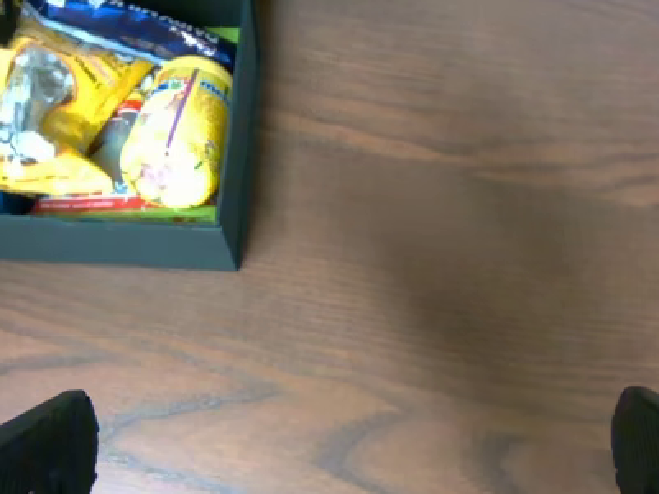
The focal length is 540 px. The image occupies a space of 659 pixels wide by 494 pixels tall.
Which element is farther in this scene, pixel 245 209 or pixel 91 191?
pixel 245 209

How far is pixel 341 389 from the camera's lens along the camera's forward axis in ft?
1.109

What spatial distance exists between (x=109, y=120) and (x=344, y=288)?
19.4 centimetres

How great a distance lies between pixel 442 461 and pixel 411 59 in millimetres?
303

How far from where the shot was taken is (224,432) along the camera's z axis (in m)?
0.326

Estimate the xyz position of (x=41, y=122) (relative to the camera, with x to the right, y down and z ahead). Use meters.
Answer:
(-0.174, -0.076, 0.325)

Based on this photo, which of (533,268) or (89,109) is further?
(533,268)

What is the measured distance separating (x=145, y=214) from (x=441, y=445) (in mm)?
233

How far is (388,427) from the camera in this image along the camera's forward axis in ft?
1.089

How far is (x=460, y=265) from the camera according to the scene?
371 mm

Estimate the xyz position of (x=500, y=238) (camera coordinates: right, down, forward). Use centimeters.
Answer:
(12.3, -0.6, 37.9)

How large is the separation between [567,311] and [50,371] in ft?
1.113

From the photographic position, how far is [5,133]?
12.26 inches

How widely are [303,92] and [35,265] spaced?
22.5 centimetres

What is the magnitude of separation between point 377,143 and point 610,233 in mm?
185

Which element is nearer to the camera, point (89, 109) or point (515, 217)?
point (89, 109)

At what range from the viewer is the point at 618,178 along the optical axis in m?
0.402

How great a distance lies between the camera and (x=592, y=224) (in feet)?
1.270

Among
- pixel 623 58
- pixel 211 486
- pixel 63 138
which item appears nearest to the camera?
pixel 211 486

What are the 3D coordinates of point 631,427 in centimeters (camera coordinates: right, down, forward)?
(5.1, 3.0, 8.8)

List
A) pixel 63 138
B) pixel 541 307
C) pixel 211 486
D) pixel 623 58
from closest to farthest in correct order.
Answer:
pixel 211 486
pixel 63 138
pixel 541 307
pixel 623 58

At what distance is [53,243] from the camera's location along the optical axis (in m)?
0.329

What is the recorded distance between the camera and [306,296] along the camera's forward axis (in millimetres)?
358
